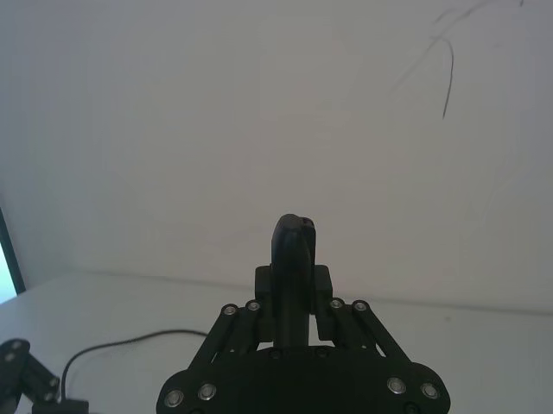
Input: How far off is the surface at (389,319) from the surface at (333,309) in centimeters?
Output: 43.6
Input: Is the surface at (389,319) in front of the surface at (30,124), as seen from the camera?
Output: yes
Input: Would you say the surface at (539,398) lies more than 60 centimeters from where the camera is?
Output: no
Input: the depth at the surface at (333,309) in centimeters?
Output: 14.3
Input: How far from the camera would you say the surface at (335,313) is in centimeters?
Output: 14.1
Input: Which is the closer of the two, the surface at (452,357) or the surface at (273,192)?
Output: surface at (452,357)
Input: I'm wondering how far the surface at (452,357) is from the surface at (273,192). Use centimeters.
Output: 35.9
